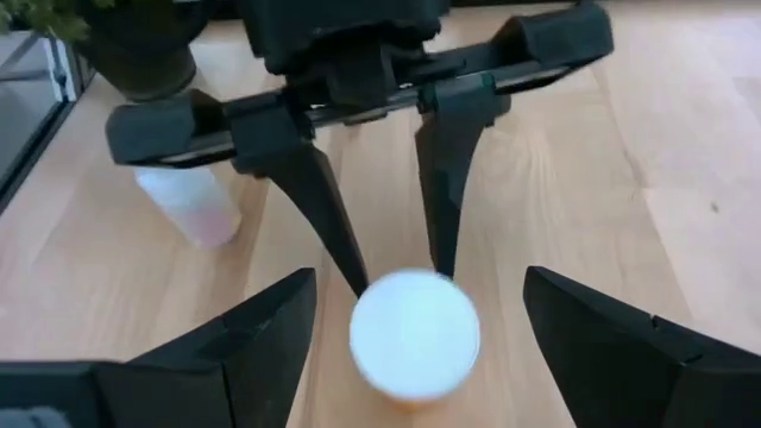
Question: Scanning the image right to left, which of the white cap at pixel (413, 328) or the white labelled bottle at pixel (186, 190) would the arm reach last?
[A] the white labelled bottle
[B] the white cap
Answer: A

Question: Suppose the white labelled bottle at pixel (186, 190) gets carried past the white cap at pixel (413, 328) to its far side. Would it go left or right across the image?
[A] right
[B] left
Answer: A

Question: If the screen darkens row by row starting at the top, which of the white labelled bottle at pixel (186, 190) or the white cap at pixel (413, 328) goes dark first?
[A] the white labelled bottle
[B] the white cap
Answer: A

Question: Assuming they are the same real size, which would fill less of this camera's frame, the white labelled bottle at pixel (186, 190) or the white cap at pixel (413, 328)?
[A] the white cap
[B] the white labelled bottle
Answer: B

